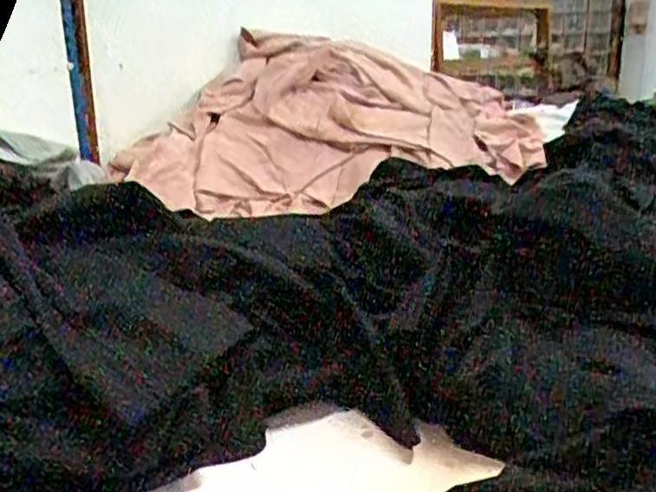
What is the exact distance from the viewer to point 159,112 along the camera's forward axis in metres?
1.341

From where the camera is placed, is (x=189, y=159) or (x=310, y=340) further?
(x=189, y=159)

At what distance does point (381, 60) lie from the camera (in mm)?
1443

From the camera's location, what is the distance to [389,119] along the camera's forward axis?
4.665ft

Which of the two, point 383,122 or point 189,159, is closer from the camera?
point 189,159

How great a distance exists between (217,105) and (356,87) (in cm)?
28.6

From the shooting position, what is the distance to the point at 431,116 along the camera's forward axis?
1491 mm

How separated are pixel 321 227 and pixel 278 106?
704 mm

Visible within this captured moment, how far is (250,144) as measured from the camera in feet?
4.371

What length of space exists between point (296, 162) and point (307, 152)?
3.2 cm

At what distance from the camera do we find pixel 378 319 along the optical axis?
0.693m

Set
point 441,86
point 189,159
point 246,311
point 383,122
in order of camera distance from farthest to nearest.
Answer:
point 441,86 → point 383,122 → point 189,159 → point 246,311

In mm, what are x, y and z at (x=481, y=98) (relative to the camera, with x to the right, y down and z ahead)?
(358, -345, 1611)

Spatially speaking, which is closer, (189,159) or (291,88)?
(189,159)

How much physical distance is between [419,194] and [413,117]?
0.270 meters

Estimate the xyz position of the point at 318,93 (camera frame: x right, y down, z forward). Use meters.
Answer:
(-0.019, -0.311, 1.412)

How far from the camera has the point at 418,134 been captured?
144.5cm

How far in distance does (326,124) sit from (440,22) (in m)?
0.988

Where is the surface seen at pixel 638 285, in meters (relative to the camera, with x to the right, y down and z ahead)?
(0.355, 0.045, 0.790)

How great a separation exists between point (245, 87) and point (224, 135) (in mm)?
128

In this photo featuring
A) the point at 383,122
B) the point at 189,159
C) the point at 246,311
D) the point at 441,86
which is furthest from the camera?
the point at 441,86

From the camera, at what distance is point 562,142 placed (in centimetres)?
138.7

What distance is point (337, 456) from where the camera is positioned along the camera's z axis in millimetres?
618
